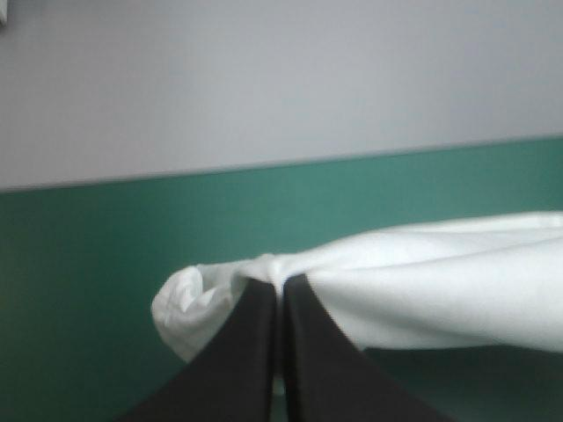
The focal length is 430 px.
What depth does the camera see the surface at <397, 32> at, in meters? 0.63 meters
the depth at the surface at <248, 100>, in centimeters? 56 centimeters
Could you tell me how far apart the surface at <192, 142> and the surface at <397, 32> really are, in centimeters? 34 centimeters
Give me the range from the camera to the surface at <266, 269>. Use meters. 0.11 meters
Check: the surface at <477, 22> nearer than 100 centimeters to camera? yes
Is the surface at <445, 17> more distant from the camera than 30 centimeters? yes
